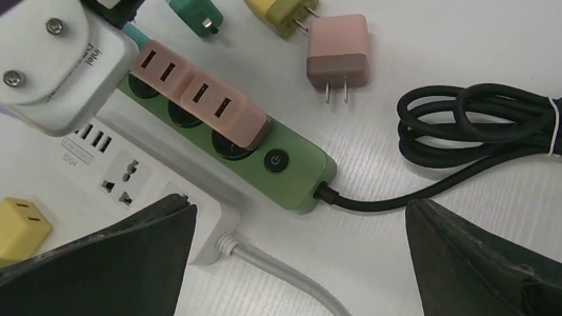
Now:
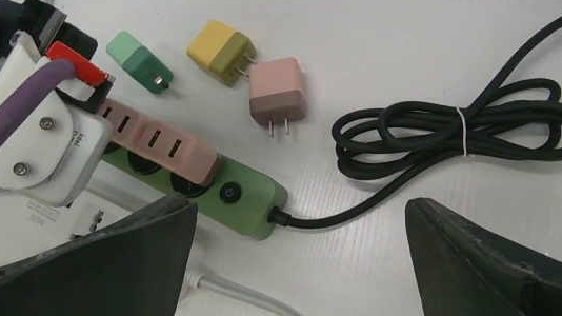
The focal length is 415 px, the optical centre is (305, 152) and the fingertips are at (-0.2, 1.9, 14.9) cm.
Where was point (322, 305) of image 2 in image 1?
[362, 294]
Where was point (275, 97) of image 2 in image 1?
[336, 59]
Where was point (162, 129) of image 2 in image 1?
[209, 82]
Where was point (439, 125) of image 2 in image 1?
[525, 116]
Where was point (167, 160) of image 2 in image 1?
[212, 119]
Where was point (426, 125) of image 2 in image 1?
[510, 114]
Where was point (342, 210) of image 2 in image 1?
[396, 195]
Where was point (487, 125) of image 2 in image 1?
out of view
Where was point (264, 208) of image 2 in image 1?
[312, 182]
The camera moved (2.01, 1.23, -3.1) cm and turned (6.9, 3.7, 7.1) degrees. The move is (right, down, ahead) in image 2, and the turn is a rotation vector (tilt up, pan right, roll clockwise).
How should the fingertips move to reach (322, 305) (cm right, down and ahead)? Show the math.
Same point in image 1: (362, 294)
Lens distortion: small
Corrected for the turn = (362, 294) rotated by (-6.9, -3.7, -7.1) degrees = (358, 344)
Parallax in y = 344 − 305 = 39 px
Pixels from centre = 344 − 152 = 192 px
Depth = (focal length × move down − pixels from centre × move ahead) / parallax = (415 × 1.23 − 192 × (-3.1)) / 39 = (510.45 − (-595.2)) / 39 = 1105.65 / 39 = 28.4 cm
Right of the camera = (x − centre x) × depth / focal length = (322 − 305) × 28.4 / 415 = 1.2 cm
Down from the camera = (y − centre y) × depth / focal length = (305 − 152) × 28.4 / 415 = 10.5 cm
From the fingertips = (right, down, depth) − fingertips = (1.2, 10.5, 28.4) − (-0.2, 1.9, 14.9) = (1.4, 8.6, 13.5) cm
Would closing now pinch that exact spot? no
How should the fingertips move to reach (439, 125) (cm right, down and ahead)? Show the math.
Same point in image 1: (525, 116)
Lens distortion: small
Corrected for the turn = (525, 116) rotated by (-6.9, -3.7, -7.1) degrees = (488, 142)
Parallax in x = 488 − 439 = 49 px
Pixels from centre = 488 − 305 = 183 px
Depth = (focal length × move right − pixels from centre × move ahead) / parallax = (415 × 2.01 − 183 × (-3.1)) / 49 = (834.15 − (-567.3)) / 49 = 1401.45 / 49 = 28.6 cm
Right of the camera = (x − centre x) × depth / focal length = (439 − 305) × 28.6 / 415 = 9.2 cm
Down from the camera = (y − centre y) × depth / focal length = (125 − 152) × 28.6 / 415 = -1.9 cm
From the fingertips = (right, down, depth) − fingertips = (9.2, -1.9, 28.6) − (-0.2, 1.9, 14.9) = (9.4, -3.8, 13.7) cm
Would closing now pinch that exact spot? no
